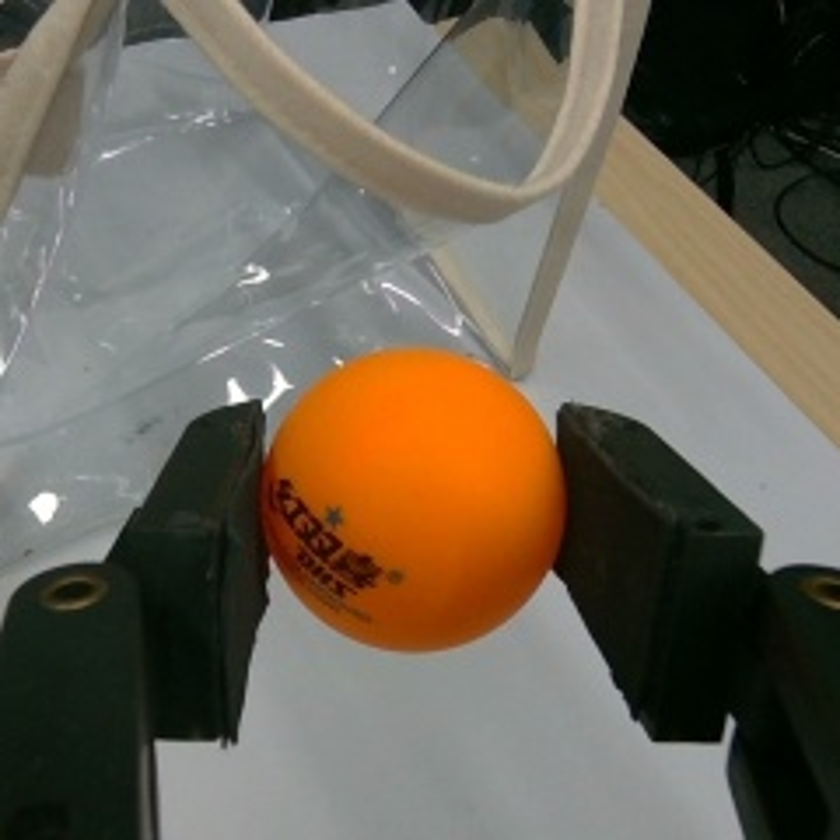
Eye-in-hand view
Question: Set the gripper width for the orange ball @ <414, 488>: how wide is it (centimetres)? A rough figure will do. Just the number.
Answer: 3

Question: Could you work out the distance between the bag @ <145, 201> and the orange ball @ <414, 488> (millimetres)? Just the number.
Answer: 324

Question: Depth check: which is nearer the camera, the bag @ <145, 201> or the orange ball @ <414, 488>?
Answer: orange ball

